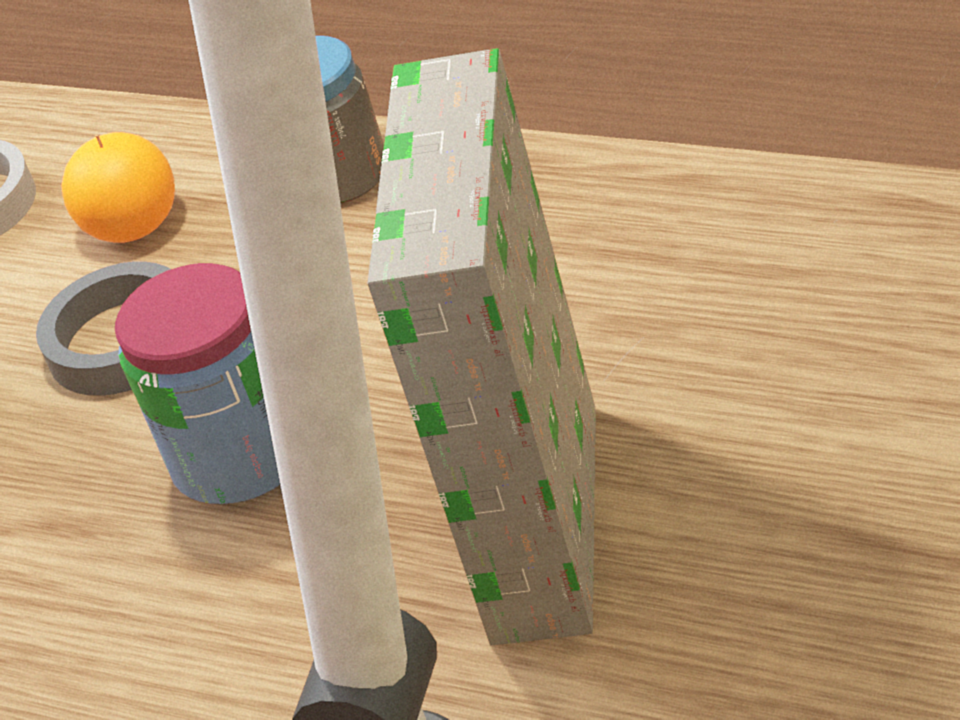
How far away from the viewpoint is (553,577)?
1247 millimetres

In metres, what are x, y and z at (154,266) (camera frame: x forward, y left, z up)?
(1.562, 0.211, 0.061)

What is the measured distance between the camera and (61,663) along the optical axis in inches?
53.13

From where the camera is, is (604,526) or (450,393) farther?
(604,526)

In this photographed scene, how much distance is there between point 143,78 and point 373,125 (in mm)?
1377

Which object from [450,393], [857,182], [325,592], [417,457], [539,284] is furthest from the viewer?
[857,182]

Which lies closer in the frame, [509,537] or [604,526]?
[509,537]

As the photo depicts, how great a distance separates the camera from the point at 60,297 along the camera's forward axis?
1561mm

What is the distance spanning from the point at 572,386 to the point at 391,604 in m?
0.26

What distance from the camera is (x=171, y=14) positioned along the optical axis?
3.01 meters

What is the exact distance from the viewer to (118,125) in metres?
1.74

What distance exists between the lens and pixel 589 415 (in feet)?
4.51

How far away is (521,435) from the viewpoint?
1.18 m

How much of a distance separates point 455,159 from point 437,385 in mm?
111

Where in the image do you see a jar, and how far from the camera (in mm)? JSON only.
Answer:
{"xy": [199, 381], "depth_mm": 1344}

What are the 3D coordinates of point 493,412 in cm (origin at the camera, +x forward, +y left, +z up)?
(116.9, -0.7, -2.5)

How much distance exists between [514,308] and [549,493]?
9.9 centimetres

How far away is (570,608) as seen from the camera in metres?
1.26
